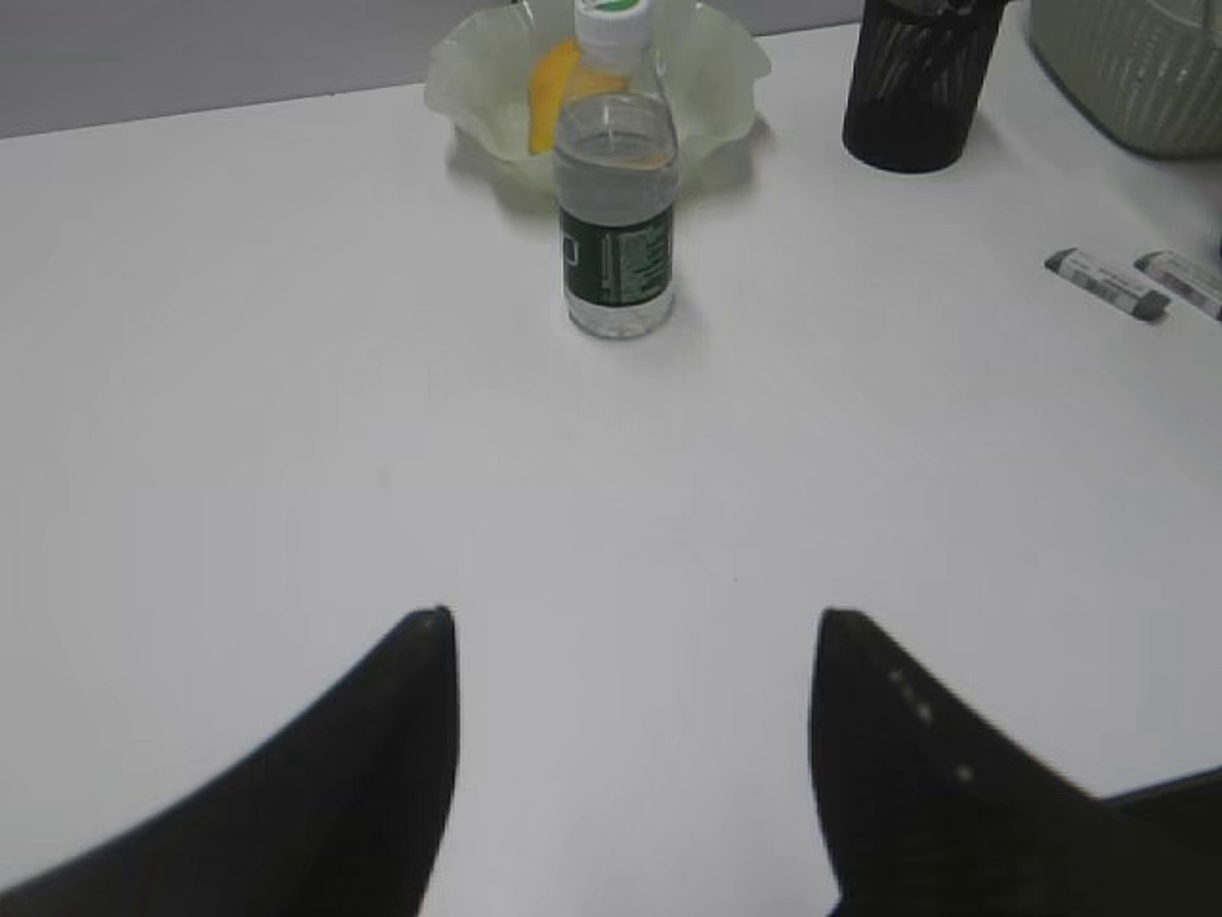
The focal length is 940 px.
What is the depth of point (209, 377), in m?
0.485
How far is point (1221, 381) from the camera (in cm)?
47.1
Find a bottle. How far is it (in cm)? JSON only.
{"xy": [617, 144], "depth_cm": 42.1}
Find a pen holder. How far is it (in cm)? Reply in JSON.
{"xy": [923, 62], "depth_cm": 54.4}
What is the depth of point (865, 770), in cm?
9.6
